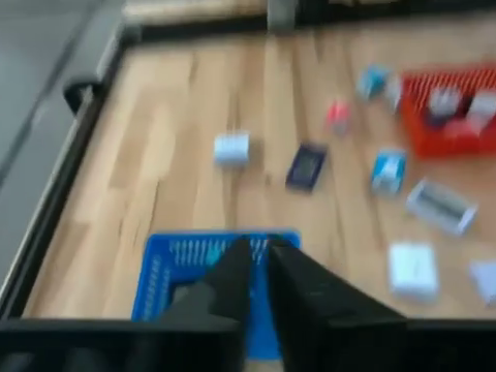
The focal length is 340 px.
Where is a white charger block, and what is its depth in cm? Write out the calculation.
Pixel: (412, 259)
Endpoints: (413, 243), (413, 299)
Span in pixels = 299 − 243 = 56 px
Real span ≈ 5.4 cm
Distance = focal length × real span / span in pixels = 340 × 5.4 / 56 = 32.8 cm
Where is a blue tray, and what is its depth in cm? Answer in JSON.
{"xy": [182, 253], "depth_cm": 35.5}
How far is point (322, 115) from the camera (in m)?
0.491
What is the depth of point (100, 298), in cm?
37.4
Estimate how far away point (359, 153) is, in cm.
44.0
